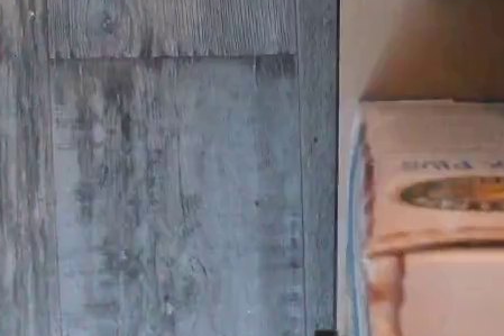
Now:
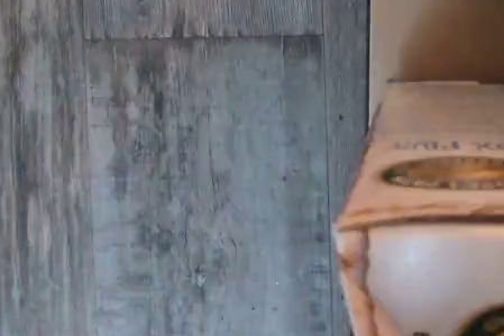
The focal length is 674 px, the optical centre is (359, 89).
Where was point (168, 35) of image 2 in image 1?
[136, 54]
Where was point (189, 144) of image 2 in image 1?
[157, 167]
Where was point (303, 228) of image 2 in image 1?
[276, 254]
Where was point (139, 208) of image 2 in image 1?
[106, 234]
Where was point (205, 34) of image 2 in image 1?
[175, 53]
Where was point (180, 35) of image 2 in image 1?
[148, 54]
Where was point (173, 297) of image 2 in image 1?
[141, 325]
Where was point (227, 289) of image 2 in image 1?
[198, 317]
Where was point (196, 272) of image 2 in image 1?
[166, 300]
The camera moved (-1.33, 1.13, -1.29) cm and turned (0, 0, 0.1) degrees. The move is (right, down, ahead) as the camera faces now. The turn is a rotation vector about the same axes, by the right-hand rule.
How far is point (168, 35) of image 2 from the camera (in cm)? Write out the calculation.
Match in image 1: (136, 54)
Lens distortion: small
Corrected for the turn = (136, 54) rotated by (0, 0, -0.1) degrees = (136, 54)
Parallax in x = 136 - 168 = -32 px
Pixels from centre = 136 - 359 = -223 px
Depth = (focal length * move right - pixels from centre * move ahead) / parallax = (674 * (-1.33) - (-223) * (-1.29)) / (-32) = (-896.42 - 287.67) / (-32) = -1184.09 / (-32) = 37.0 cm
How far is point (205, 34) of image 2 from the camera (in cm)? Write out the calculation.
Match in image 1: (175, 53)
Lens distortion: small
Corrected for the turn = (175, 53) rotated by (0, 0, -0.1) degrees = (175, 53)
Parallax in x = 175 - 205 = -30 px
Pixels from centre = 175 - 359 = -184 px
Depth = (focal length * move right - pixels from centre * move ahead) / parallax = (674 * (-1.33) - (-184) * (-1.29)) / (-30) = (-896.42 - 237.36) / (-30) = -1133.78 / (-30) = 37.8 cm
